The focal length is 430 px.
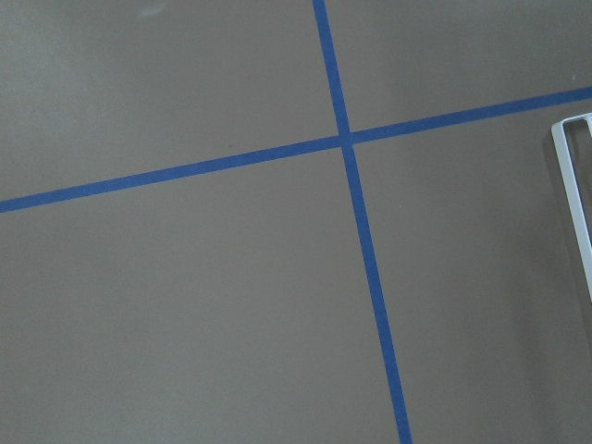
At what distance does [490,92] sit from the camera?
0.365 metres

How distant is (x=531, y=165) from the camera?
0.362 metres

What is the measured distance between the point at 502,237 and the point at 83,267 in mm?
358

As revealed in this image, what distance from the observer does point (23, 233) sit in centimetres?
37.3

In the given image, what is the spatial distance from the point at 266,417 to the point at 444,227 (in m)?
0.220

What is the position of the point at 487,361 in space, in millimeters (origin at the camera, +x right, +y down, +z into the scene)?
(160, 115, 359)

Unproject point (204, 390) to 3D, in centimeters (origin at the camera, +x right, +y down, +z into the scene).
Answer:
(-7.7, 14.2, 36.5)

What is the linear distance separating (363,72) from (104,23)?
231 millimetres

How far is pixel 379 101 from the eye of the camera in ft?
1.204

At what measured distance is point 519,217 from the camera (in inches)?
14.21

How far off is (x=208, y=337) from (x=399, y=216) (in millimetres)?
192

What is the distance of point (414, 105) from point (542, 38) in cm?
12.3

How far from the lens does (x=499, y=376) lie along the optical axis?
1.174 feet

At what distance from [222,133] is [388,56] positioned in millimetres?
157

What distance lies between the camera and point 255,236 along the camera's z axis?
367 mm

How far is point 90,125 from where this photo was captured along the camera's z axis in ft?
1.226

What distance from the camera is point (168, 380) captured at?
36.6 cm

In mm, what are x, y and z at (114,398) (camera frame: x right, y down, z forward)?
(-156, 149, 367)
